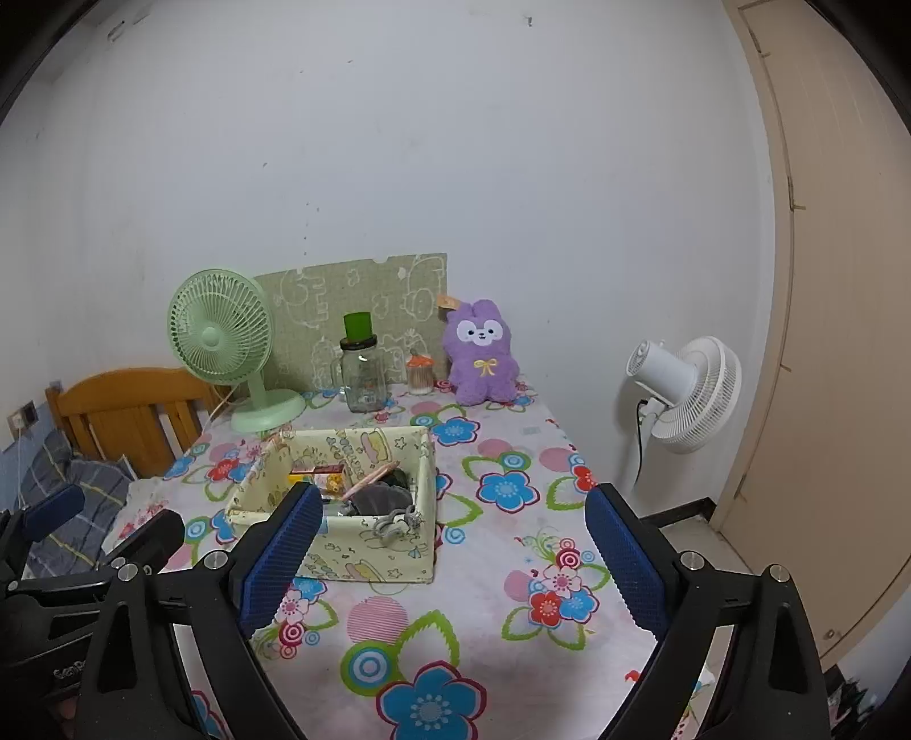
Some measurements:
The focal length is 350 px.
- If a robot asked for the rightmost of the purple plush and the white fan picked the purple plush, did it make a mistake?
- Yes
- If the white fan slid steadily leftward across the picture while the purple plush stayed put, would their side-to-side gap shrink at first?
- Yes
